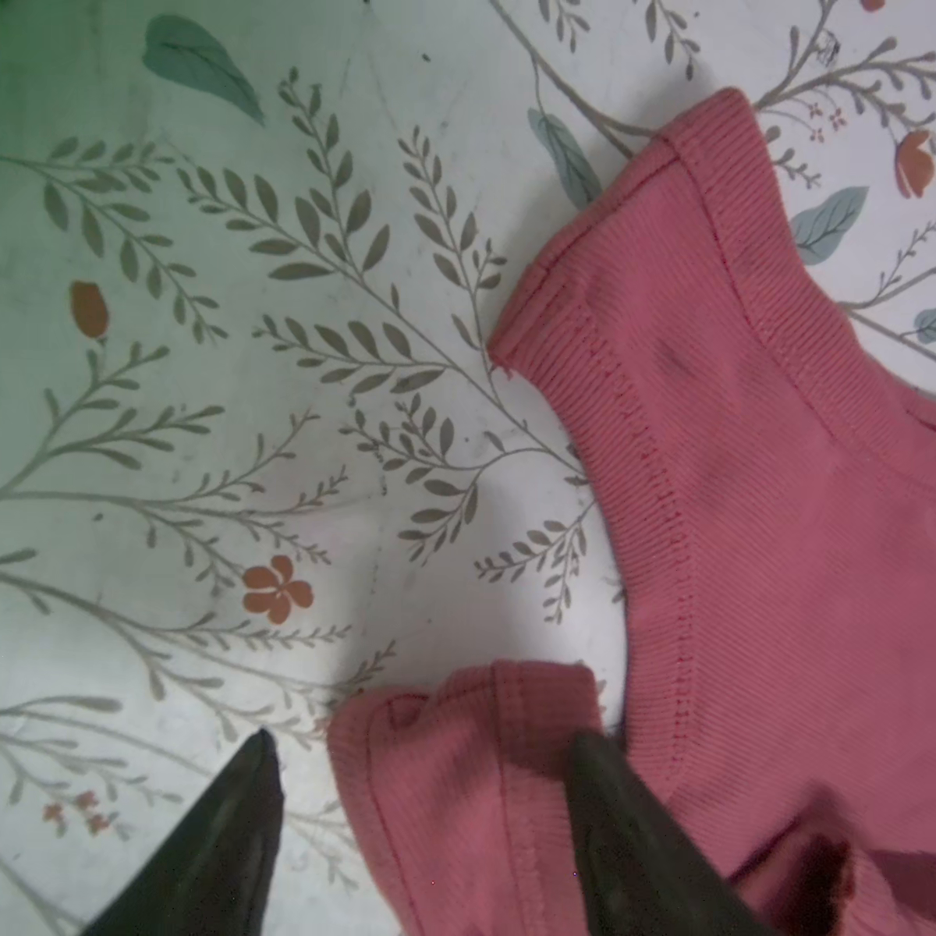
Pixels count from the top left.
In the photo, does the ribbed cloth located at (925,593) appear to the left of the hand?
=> no
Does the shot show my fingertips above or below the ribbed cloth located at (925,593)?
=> below
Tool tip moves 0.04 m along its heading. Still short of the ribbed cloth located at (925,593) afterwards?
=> yes
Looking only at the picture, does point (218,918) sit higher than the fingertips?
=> no
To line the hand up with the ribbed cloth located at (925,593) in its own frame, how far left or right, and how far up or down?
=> right: 0.158 m, then down: 0.021 m
